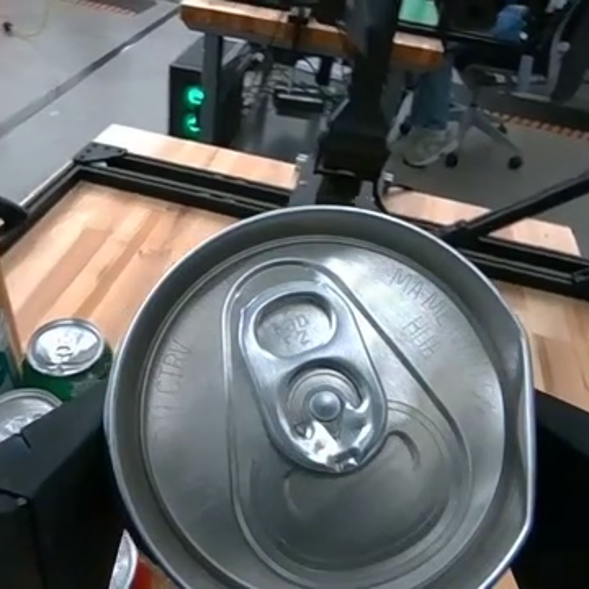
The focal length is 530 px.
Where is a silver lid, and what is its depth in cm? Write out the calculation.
Pixel: (66, 344)
Opposite edges: (28, 347), (103, 347)
Apparent size = 103 - 28 = 75 px
Actual size ≈ 5.2 cm
Distance = focal length * actual size / apparent size = 530 * 5.2 / 75 = 36.7 cm
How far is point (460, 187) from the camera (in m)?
2.72
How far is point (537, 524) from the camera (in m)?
0.08
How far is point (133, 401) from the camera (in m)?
0.08
